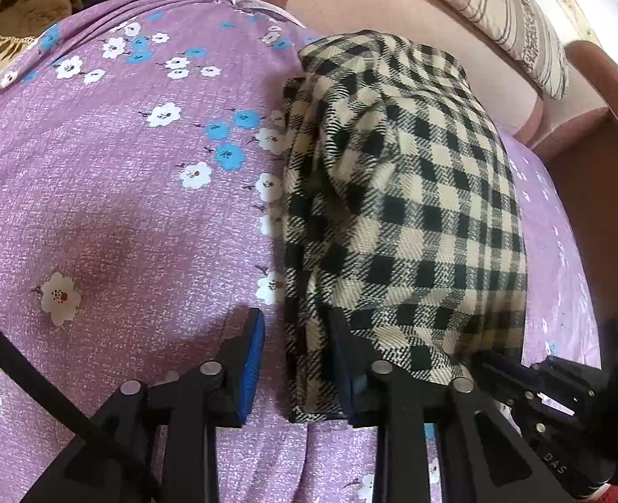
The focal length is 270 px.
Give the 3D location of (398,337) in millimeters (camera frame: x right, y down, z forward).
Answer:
(43, 41, 121)

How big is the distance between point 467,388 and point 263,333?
86mm

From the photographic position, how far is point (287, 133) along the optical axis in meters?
0.17

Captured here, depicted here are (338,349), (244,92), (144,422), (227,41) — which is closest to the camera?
(144,422)

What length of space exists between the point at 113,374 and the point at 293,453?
91 millimetres

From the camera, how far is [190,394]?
6.5 cm

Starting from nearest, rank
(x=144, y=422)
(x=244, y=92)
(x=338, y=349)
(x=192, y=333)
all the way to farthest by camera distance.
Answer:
1. (x=144, y=422)
2. (x=338, y=349)
3. (x=192, y=333)
4. (x=244, y=92)

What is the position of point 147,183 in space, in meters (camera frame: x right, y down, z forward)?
(-0.091, -0.038, 0.130)

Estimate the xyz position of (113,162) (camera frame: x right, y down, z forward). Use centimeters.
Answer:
(-11.6, -5.3, 12.5)

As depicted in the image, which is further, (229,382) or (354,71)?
(354,71)

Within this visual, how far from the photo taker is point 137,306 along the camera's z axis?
0.345 ft

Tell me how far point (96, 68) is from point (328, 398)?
29.6 cm

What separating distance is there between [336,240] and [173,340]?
88 millimetres

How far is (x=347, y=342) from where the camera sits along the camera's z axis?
3.69 inches

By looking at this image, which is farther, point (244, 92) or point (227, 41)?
point (227, 41)

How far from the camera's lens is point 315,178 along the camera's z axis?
0.14 metres

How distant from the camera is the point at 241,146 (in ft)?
0.55

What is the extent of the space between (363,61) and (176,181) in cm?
15.1

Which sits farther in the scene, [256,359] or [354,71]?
[354,71]

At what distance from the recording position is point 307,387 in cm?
10.8

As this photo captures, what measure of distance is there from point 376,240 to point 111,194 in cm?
14.2

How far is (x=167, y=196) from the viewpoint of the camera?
132mm

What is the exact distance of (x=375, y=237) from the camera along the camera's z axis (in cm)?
12.0
